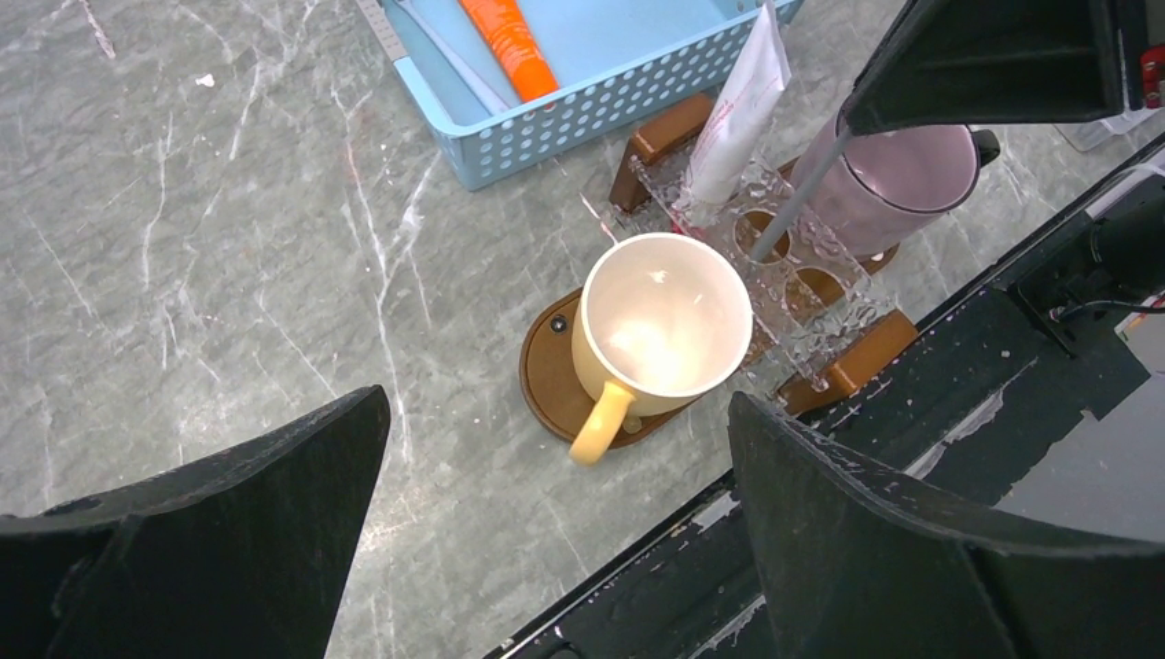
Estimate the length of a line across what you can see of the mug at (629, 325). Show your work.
True size ≈ 7.5 cm
Edges: (593, 268), (680, 405)
Size in pixels = √((680 - 593)² + (405 - 268)²) = 162 px
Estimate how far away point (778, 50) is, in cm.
25.4
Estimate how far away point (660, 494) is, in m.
0.377
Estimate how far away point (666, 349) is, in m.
0.364
